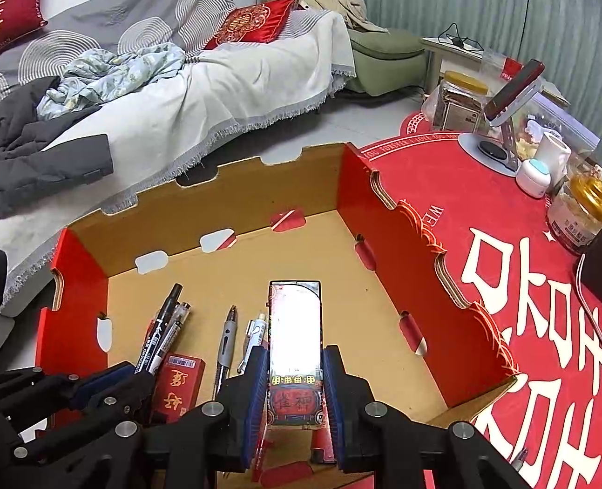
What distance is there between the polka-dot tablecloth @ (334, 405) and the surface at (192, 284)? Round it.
There isn't a polka-dot tablecloth in this view.
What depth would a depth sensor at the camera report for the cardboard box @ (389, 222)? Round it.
Roughly 22cm
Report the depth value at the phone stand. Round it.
Roughly 38cm
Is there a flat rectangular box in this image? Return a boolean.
True
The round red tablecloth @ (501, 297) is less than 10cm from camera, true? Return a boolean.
False
